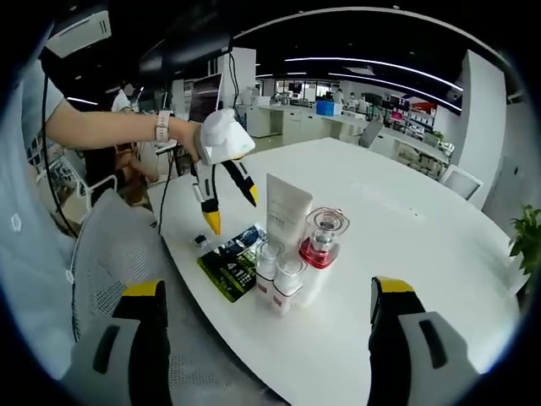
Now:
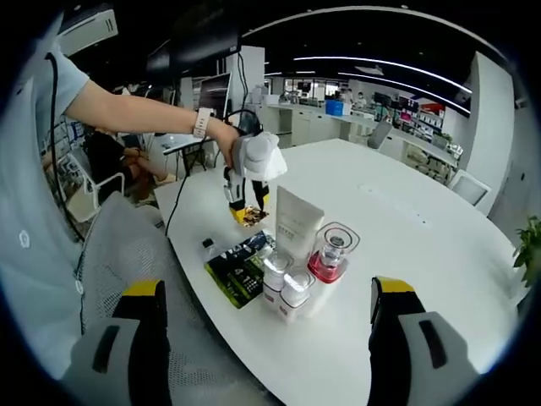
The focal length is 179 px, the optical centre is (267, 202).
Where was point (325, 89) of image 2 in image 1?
[316, 90]
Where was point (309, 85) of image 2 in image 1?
[300, 86]
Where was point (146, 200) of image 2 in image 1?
[139, 203]
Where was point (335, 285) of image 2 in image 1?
[328, 271]
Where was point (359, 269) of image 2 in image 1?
[352, 261]
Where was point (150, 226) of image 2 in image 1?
[143, 224]
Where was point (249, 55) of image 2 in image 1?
[241, 56]
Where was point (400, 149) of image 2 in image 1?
[391, 147]
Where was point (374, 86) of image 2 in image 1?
[365, 86]
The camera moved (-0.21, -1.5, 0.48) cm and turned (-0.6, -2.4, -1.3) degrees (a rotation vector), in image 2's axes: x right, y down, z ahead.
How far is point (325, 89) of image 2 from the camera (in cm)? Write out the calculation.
Same point in image 1: (316, 90)
Lens distortion: too large to triangulate
Estimated depth ≈ 451.6 cm
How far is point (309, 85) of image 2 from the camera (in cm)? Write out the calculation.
Same point in image 1: (300, 86)
Lens distortion: too large to triangulate
Estimated depth ≈ 447.9 cm
